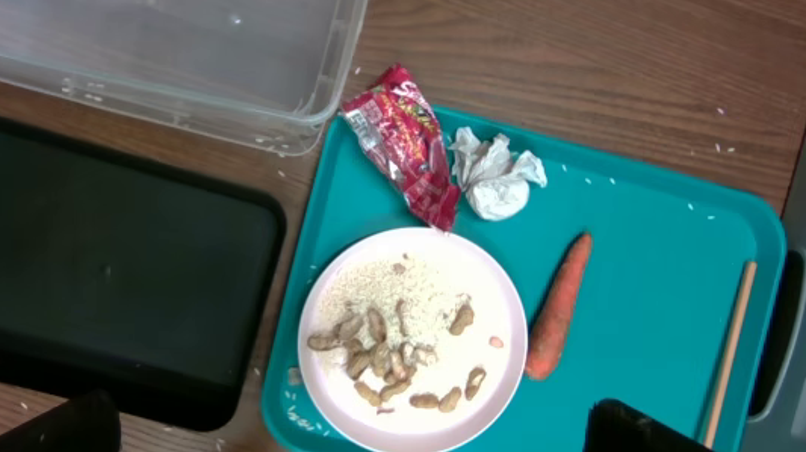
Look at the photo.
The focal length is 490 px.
If the centre marker had to be moved to sit on the carrot, should the marker go left or right?
(A) right
(B) left
Answer:
(A) right
Suppose a hand presses on the camera-view left side of the carrot and shoves it sideways; will the carrot go away from the gripper or toward the gripper?
(A) toward the gripper
(B) away from the gripper
Answer:
(B) away from the gripper
If you stood in front of the camera, facing it, which way, left or right, would you turn your head to look straight at the teal tray at (x=679, y=229)?
(A) right
(B) left
Answer:
(B) left
